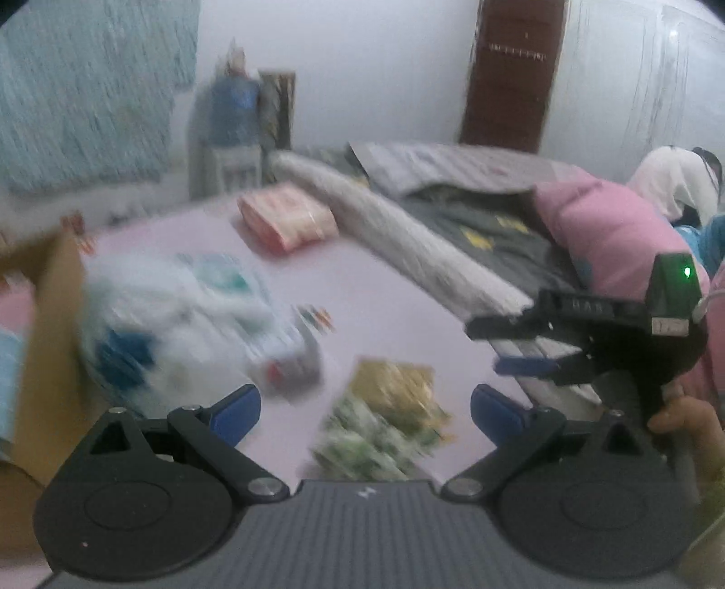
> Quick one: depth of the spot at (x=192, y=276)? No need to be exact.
28 cm.
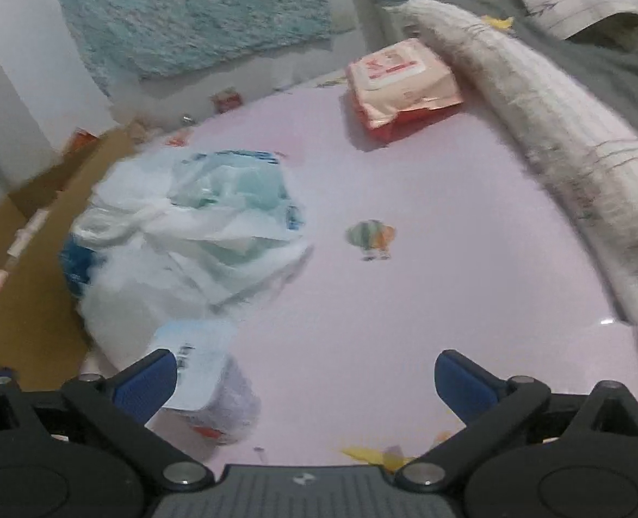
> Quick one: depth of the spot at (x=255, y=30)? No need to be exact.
161 cm.
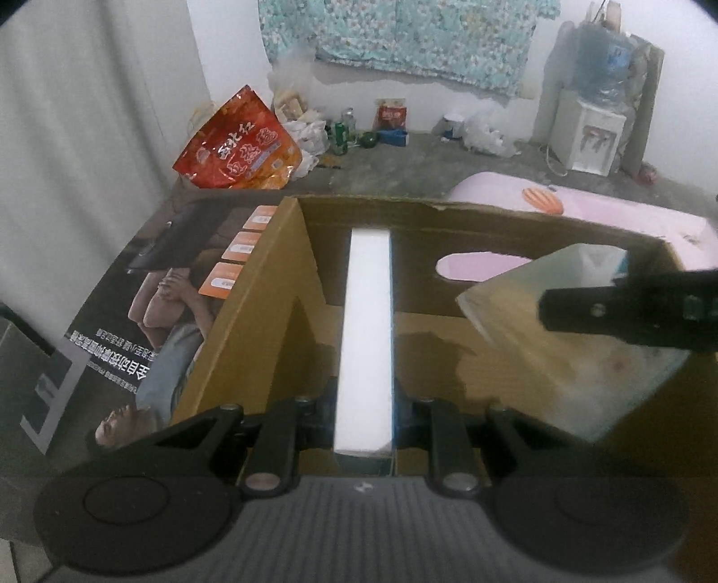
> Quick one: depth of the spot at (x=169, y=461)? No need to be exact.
6 cm.
